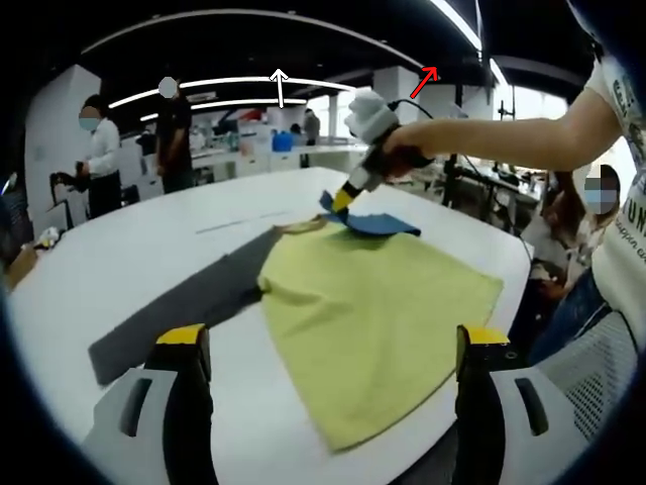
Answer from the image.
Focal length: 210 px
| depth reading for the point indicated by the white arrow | 151 inches |
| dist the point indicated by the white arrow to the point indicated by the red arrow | 140 inches |
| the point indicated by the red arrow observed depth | 120 inches |
